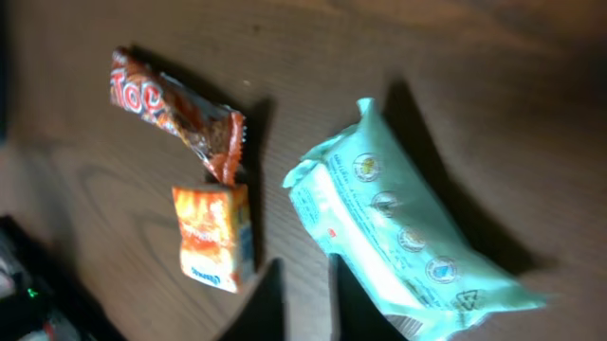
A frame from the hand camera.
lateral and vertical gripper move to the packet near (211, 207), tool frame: left by 6 cm, then down by 4 cm
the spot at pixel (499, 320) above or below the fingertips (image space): below
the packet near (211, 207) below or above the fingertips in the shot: above
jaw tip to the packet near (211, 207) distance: 12 cm
